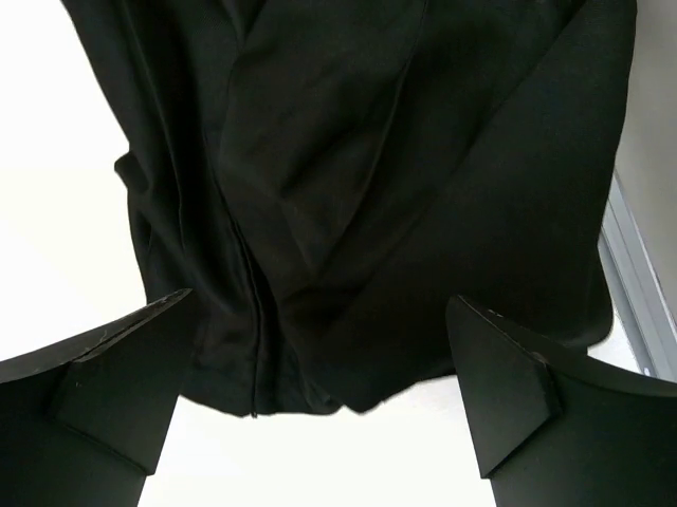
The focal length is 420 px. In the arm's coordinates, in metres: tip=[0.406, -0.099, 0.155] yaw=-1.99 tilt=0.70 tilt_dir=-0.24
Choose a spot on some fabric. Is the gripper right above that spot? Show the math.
Fabric: pixel (346, 164)
Spot straight below the gripper: (333, 285)
Gap right in the image ≈ 0.004 m
Gap up in the image ≈ 0.051 m
Image right, in the arm's axes = (cos(yaw), sin(yaw)) = (cos(-1.99), sin(-1.99)) = (-0.407, -0.913)
Image up, in the arm's axes = (-sin(yaw), cos(yaw)) = (0.913, -0.407)
Move = gap right × image right + gap up × image up = 0.004 × (-0.407, -0.913) + 0.051 × (0.913, -0.407) = (0.045, -0.024) m
Goal = tip + move = (0.406, -0.099) + (0.045, -0.024) = (0.451, -0.123) m
Length of the move = √(0.045² + (-0.024)²) = 0.051 m
Lined up (within 0.02 m)? 0.051 ≥ 0.02, so no
